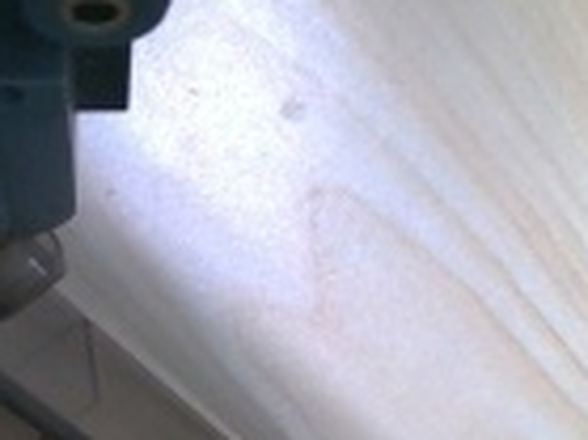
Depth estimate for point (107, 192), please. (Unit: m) 0.125m
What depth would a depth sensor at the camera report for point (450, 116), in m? 0.135m
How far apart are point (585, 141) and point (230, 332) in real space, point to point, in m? 0.059m
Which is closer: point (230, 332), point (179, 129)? Point (179, 129)
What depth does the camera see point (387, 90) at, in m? 0.130m
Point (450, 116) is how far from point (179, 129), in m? 0.038m
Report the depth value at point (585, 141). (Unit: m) 0.145m
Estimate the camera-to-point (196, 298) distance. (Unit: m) 0.140m
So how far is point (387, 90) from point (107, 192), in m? 0.040m
